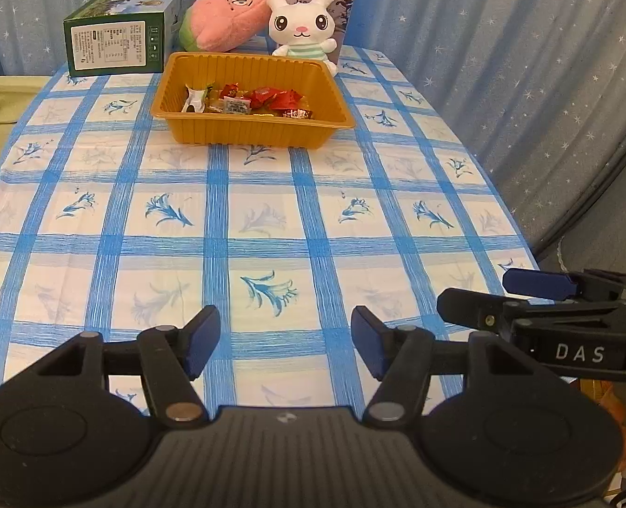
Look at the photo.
How much is the distance from point (160, 252) to point (218, 100)? Measure in centimeters. Round it.
Answer: around 31 cm
Point (402, 277) is it farther from camera than point (160, 252)?
Answer: yes
Find the distance between point (88, 350) and the camera. Measure in centimeters. Round it.
Answer: around 8 cm
By how much does the camera's distance to point (218, 100) exceed its distance to point (210, 374)? Measure in centimeters. Round it.
Answer: around 24 cm
Which is more close to camera, point (350, 288) or point (146, 292)?
Answer: point (146, 292)
Can you measure point (350, 288) to point (402, 277)? Measure in centimeters. Round it.
Answer: around 7 cm
